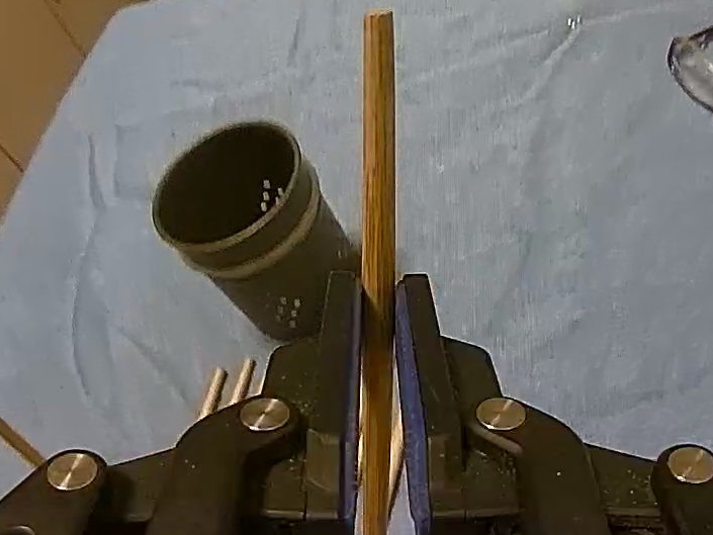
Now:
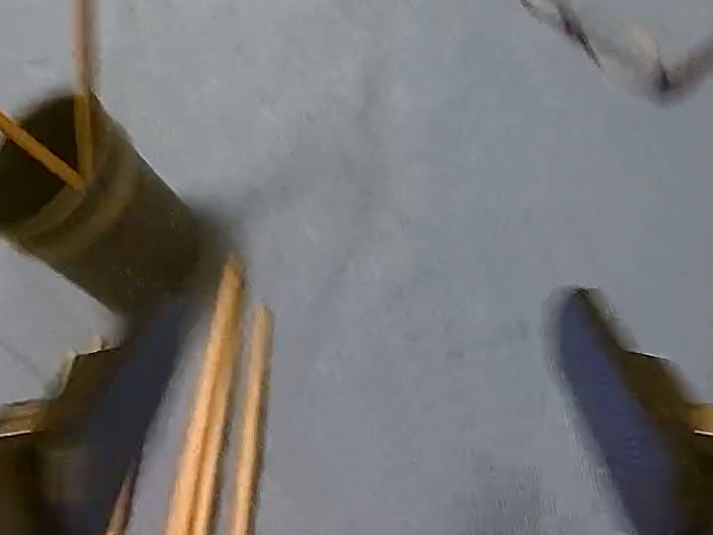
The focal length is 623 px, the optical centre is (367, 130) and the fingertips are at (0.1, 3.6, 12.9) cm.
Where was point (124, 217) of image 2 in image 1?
[298, 248]
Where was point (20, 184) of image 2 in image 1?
[200, 200]
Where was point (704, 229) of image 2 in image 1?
out of view
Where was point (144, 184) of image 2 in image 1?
[319, 218]
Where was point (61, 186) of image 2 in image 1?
[247, 212]
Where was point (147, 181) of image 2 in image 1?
[322, 216]
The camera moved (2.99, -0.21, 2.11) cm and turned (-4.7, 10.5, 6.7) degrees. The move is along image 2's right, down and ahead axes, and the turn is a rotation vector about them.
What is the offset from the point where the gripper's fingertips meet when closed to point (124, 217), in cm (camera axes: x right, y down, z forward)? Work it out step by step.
In image 1: (298, 248)
Lens distortion: too large to triangulate
Estimated depth ~ 26.2 cm
Right of the camera ~ -10.8 cm
Down from the camera ~ 3.9 cm
From the fingertips = (right, down, depth) - fingertips = (-10.8, 3.9, 26.2) - (0.1, 3.6, 12.9) = (-10.9, 0.3, 13.3) cm
Would the fingertips close on that exact spot? no
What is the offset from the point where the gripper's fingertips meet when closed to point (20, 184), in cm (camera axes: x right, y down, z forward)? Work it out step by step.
In image 1: (200, 200)
Lens distortion: too large to triangulate
Estimated depth ~ 27.3 cm
Right of the camera ~ -17.1 cm
Down from the camera ~ 2.7 cm
From the fingertips = (right, down, depth) - fingertips = (-17.1, 2.7, 27.3) - (0.1, 3.6, 12.9) = (-17.2, -0.9, 14.4) cm
Would the fingertips close on that exact spot? no
